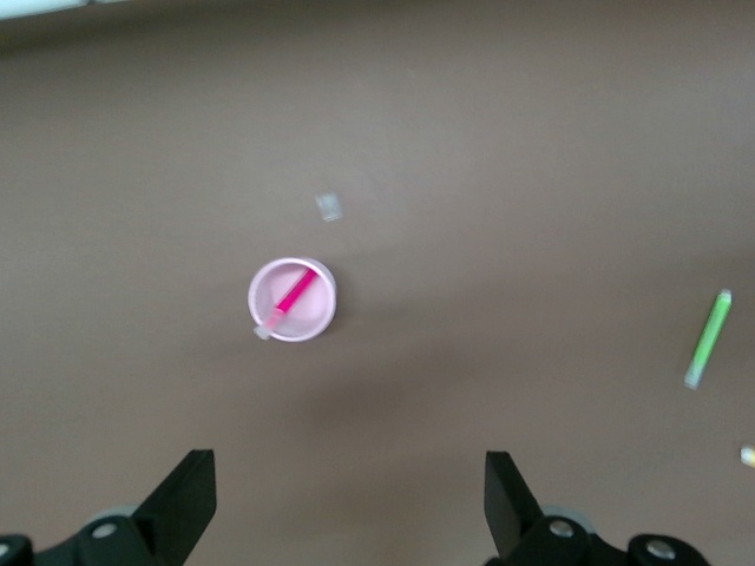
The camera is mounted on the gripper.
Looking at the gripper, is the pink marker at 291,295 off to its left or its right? For the pink marker at 291,295, it's left.
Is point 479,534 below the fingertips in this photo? Yes.
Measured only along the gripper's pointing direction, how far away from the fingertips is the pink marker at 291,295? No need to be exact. 0.39 metres ahead.
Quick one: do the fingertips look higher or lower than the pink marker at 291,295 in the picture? The fingertips are lower in the picture.
